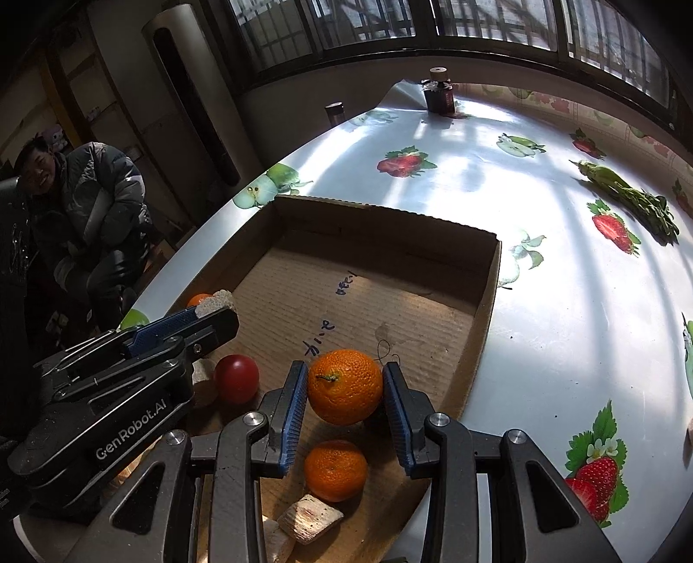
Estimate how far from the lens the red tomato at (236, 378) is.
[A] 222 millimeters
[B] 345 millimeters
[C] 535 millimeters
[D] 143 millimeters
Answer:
[D]
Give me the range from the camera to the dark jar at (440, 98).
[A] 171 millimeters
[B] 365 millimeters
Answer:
[B]
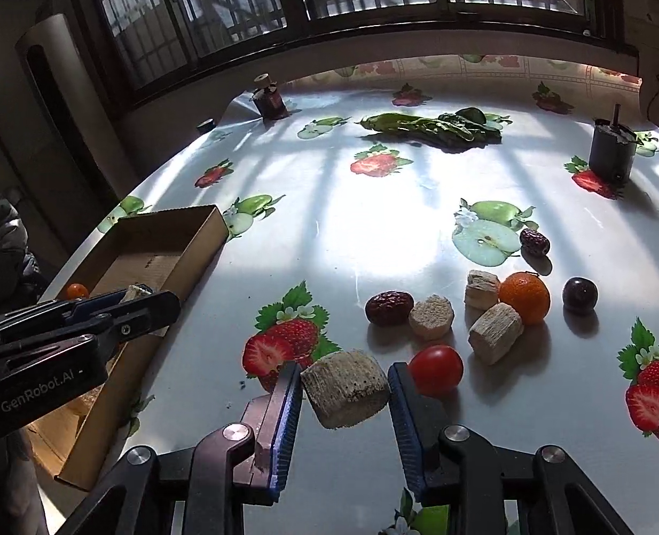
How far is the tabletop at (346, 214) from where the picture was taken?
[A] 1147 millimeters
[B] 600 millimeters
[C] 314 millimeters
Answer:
[C]
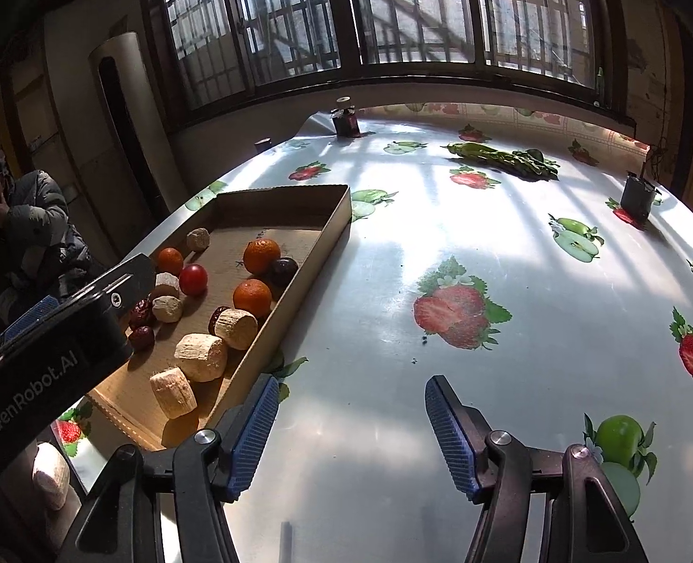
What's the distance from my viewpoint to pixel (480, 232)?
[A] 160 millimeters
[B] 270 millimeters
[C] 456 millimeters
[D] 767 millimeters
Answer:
[B]
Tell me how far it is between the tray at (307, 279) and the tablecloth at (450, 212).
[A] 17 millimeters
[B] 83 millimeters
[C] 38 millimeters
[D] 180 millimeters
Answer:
[D]
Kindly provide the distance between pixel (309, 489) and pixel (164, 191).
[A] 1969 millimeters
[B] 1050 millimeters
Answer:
[A]
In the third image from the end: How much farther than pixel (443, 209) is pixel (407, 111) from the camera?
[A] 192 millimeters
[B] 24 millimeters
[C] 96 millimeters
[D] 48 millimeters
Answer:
[A]
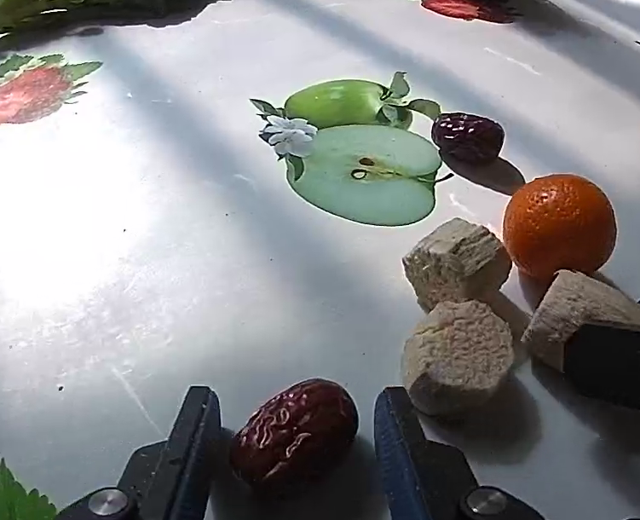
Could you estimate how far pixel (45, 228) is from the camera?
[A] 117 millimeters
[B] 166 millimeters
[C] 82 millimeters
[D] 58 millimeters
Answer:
[B]
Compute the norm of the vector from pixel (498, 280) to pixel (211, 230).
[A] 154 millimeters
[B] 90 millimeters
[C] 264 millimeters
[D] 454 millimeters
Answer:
[B]
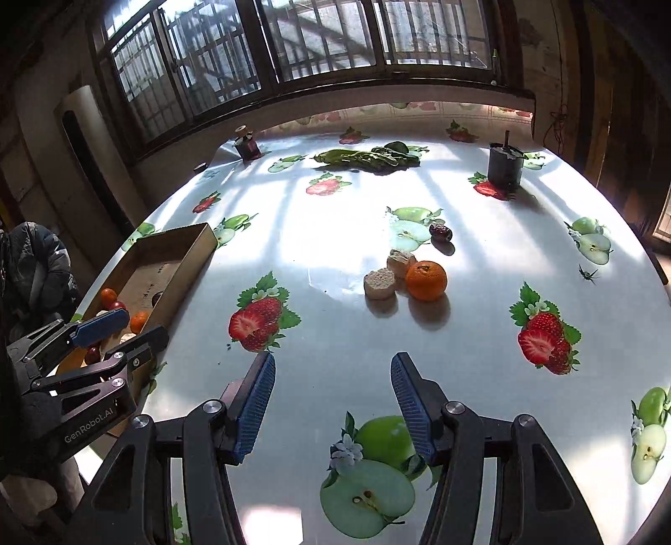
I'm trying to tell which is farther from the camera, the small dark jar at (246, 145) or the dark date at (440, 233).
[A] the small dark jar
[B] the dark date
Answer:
[A]
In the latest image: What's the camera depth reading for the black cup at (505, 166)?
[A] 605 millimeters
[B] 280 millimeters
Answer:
[B]
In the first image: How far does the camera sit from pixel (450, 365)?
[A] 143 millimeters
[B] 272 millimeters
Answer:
[A]
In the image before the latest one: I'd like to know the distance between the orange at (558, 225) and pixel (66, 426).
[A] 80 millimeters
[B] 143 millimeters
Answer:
[B]
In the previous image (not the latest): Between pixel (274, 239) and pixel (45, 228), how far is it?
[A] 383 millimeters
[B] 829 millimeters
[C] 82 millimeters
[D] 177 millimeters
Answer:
[C]
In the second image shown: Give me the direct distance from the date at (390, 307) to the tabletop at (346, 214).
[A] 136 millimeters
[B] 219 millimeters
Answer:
[A]
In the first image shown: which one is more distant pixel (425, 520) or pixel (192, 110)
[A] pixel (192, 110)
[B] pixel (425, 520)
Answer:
[A]
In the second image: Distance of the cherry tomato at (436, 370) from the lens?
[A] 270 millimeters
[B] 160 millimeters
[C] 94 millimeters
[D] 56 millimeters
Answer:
[B]
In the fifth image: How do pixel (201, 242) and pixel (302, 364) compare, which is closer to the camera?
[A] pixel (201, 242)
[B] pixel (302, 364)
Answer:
[B]
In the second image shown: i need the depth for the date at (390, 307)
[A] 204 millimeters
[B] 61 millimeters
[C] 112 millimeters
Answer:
[A]
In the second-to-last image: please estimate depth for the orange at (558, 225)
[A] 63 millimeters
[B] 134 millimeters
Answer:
[B]
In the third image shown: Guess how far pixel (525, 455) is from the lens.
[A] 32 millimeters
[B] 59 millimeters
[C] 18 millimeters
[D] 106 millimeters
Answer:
[B]
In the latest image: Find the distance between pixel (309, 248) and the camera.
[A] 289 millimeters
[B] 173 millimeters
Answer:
[A]
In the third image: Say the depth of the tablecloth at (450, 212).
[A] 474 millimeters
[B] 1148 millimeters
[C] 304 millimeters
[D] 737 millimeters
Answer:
[C]
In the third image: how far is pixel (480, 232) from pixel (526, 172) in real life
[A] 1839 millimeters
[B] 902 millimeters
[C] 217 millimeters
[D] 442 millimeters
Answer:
[C]
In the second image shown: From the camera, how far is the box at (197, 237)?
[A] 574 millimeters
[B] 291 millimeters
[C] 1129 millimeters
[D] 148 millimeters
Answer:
[B]
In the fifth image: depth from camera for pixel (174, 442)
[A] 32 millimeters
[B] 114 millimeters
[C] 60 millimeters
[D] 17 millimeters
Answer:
[C]
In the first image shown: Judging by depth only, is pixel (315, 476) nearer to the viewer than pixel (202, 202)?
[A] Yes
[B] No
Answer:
[A]
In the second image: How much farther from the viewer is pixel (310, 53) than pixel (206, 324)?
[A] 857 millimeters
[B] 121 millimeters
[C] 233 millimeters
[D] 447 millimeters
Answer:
[A]
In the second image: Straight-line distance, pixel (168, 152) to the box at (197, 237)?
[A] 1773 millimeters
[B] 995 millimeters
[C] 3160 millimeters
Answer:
[A]
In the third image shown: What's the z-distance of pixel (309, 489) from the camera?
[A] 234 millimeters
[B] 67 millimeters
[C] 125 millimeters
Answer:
[C]
